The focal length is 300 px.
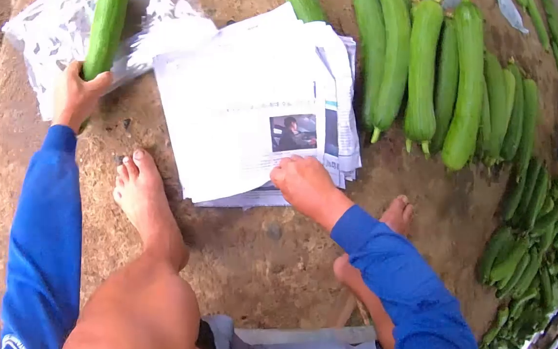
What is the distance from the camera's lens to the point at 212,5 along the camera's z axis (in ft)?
1.577

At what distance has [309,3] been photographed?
46.5 centimetres

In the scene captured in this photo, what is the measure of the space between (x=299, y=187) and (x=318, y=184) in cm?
2.9

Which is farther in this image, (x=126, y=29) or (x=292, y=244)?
(x=292, y=244)

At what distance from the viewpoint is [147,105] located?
508 mm

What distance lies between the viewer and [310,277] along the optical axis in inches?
27.25

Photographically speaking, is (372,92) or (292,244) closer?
(372,92)

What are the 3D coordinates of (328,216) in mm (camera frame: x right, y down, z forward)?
(76, 62, 445)

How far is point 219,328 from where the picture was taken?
0.320 metres

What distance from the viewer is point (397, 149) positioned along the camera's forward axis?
0.659 metres

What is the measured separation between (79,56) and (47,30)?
0.348 feet

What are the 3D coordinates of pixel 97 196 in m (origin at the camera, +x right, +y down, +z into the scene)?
(-0.369, 0.042, 0.532)

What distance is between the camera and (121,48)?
0.459 meters

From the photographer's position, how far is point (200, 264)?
0.625 meters

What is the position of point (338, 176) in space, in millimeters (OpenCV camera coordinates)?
(119, 2, 584)

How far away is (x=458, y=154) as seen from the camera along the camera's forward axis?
50.9cm

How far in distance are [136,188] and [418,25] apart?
1.999 ft

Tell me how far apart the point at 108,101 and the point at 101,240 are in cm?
30.5

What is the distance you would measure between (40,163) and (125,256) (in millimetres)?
350

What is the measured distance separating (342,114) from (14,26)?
698mm
